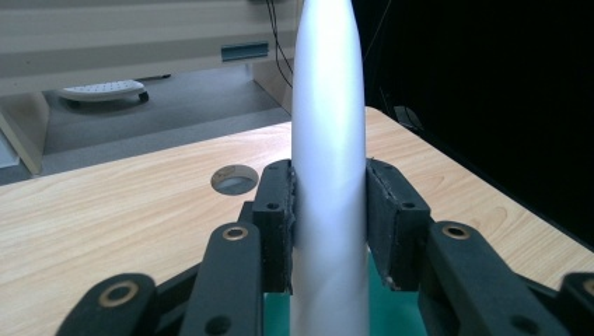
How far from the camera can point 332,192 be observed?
0.300 ft

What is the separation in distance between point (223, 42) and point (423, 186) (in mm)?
1172

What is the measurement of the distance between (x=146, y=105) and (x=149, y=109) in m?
0.057

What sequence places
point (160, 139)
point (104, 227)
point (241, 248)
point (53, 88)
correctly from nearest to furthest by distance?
point (241, 248) < point (104, 227) < point (53, 88) < point (160, 139)

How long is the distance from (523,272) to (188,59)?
129.1 cm

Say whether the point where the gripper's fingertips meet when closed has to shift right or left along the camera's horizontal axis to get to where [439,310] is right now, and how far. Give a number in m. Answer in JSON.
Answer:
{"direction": "right", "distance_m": 0.022}

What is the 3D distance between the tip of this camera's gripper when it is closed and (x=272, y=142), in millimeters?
270

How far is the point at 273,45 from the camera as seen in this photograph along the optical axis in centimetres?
136.9

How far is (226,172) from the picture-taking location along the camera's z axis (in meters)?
0.327

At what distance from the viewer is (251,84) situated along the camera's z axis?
1.976 m

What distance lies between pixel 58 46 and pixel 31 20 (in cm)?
9.2

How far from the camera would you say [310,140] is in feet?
0.308

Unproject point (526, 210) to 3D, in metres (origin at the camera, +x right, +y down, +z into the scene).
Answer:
(0.231, 0.043, 0.304)

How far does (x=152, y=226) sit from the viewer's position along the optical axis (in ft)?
0.872

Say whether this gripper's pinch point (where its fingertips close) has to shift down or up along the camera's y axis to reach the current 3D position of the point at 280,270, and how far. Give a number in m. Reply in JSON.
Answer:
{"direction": "down", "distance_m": 0.018}

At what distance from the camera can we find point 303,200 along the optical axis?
94 millimetres

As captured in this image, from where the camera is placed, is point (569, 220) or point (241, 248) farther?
point (569, 220)

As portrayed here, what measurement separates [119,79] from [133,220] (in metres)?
1.121

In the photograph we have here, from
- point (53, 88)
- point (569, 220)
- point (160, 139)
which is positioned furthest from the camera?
point (160, 139)

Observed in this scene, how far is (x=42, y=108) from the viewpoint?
1.492m

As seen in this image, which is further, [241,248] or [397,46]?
[397,46]

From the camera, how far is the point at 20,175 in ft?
3.800

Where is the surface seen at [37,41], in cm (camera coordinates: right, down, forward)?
(-85.9, -42.0, 99.7)

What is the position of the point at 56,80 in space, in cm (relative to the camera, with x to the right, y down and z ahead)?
(-86.4, -31.6, 108.3)

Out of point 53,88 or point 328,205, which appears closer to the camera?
point 328,205

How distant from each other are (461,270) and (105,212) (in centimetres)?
30.1

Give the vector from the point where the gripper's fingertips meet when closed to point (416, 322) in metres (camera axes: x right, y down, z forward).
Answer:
(0.072, 0.098, 0.093)
